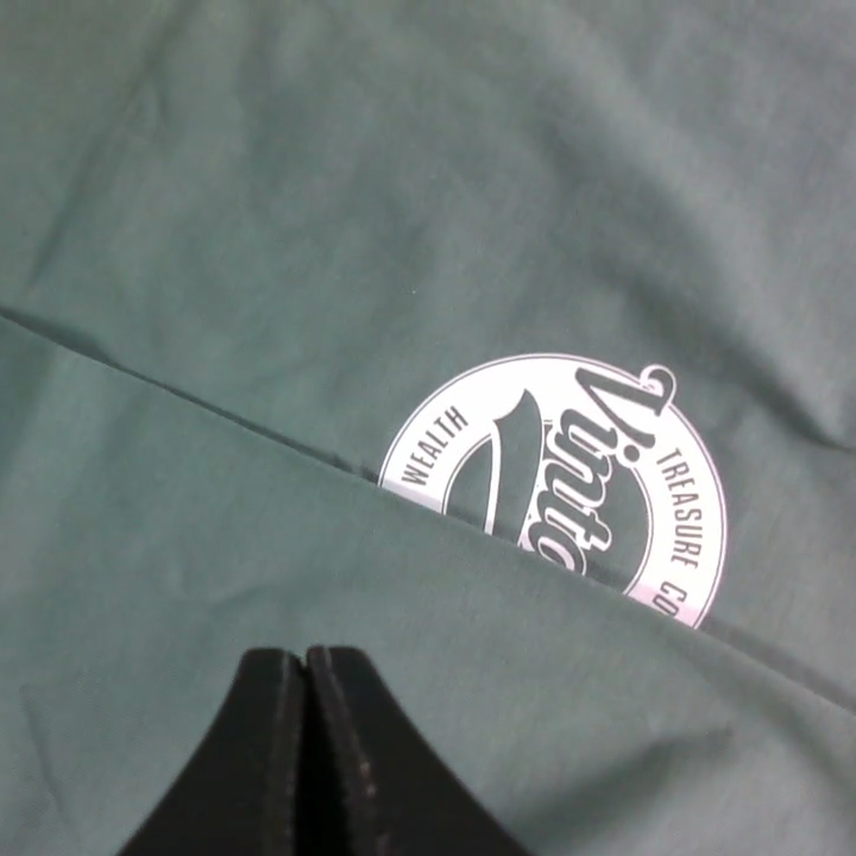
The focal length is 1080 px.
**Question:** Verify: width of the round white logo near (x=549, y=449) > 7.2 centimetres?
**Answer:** No.

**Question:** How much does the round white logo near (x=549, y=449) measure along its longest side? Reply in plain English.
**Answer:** It comes to about 7.3 centimetres.

